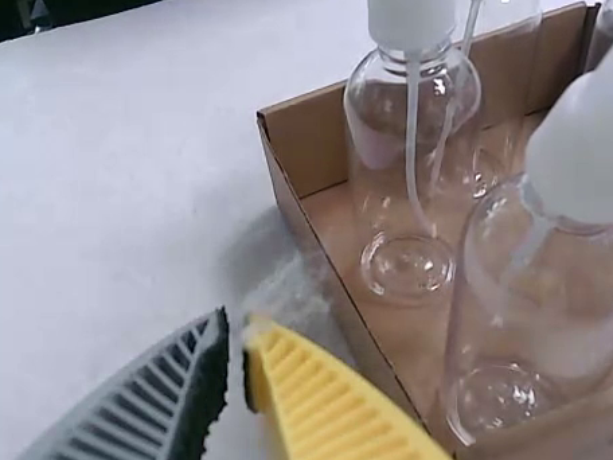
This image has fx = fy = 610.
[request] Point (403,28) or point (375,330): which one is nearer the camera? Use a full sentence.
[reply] For point (403,28) versus point (375,330), closer to the camera is point (403,28).
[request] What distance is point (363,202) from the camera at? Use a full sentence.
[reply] Point (363,202) lies at roughly 21.5 cm from the camera.
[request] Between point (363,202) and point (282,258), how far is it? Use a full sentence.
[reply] The direct distance between point (282,258) and point (363,202) works out to 4.7 cm.
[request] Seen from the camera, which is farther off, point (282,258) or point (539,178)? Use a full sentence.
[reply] Between point (282,258) and point (539,178), the more distant from the lens is point (282,258).
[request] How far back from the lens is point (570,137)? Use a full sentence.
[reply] From the viewpoint of this photo, point (570,137) is 10.7 cm away.
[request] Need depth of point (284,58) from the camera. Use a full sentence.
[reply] Point (284,58) lies at roughly 33.0 cm from the camera.
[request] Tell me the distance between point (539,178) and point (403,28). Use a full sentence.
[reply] Point (539,178) and point (403,28) are 6.0 cm apart.
